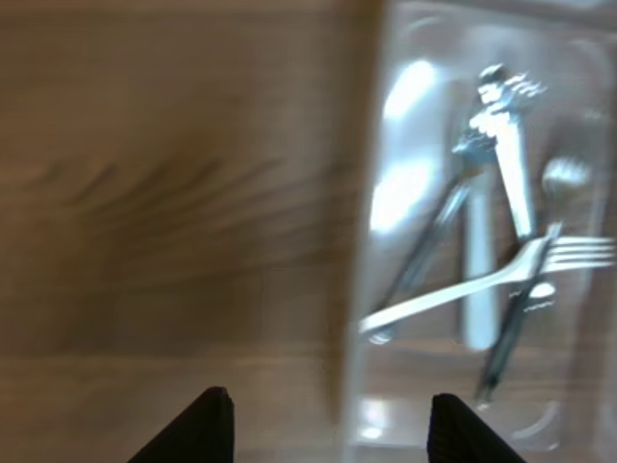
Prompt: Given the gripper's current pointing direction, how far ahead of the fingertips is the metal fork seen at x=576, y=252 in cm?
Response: That'd be 23.8 cm.

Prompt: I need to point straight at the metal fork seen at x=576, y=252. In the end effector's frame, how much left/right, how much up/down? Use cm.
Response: Shift 16.7 cm right and 9.8 cm down.

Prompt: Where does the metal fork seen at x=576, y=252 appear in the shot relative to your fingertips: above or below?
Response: The metal fork seen at x=576, y=252 appears above the fingertips in the shot.

